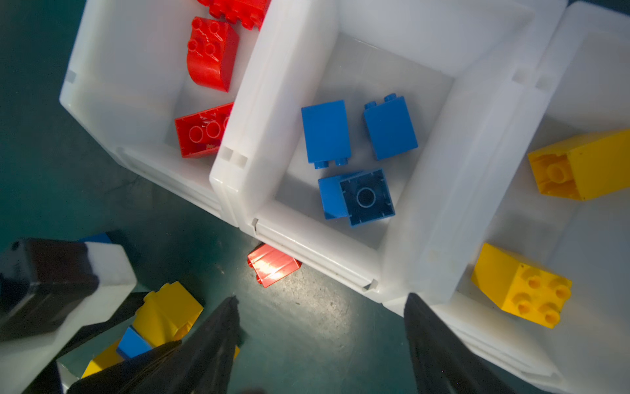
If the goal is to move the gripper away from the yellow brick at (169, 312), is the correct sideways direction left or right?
right

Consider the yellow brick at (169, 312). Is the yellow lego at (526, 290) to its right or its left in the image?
right

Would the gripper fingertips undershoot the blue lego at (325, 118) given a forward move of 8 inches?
nope

